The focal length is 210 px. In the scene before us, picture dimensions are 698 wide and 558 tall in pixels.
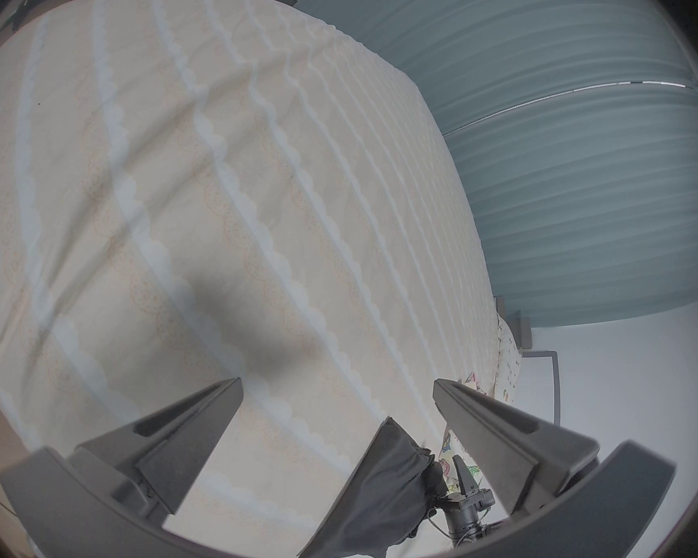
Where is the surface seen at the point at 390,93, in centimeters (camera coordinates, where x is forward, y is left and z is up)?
(47.4, -12.6, 52.4)

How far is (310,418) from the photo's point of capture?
16.7 cm

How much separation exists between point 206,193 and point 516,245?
1752mm

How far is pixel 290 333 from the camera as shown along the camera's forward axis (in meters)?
0.167

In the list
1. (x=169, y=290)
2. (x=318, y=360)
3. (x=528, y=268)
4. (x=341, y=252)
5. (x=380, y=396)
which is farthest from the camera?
(x=528, y=268)

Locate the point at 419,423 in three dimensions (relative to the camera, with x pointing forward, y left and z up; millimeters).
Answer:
(318, -128, -255)

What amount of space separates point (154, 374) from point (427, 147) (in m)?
0.803

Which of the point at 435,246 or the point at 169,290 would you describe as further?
the point at 435,246

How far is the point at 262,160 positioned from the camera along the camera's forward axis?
0.166 m

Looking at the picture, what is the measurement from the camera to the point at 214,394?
67 millimetres

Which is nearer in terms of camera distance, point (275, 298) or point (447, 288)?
point (275, 298)

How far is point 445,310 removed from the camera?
1.479 feet

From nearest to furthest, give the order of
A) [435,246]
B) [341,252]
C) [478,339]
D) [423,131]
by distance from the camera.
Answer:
[341,252] < [435,246] < [423,131] < [478,339]

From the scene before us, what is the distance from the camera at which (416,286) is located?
13.85 inches

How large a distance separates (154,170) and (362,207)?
225 millimetres

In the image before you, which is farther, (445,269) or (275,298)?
(445,269)

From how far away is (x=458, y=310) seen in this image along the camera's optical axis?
53.2 centimetres

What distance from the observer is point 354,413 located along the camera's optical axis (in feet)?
0.684

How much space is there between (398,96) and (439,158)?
11.12 inches

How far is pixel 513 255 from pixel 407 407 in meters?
1.572

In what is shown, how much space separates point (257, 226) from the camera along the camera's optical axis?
0.516ft

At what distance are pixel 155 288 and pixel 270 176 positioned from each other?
0.132 metres

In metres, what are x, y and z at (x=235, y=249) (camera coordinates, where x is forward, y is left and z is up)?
(0.142, 0.084, 0.022)
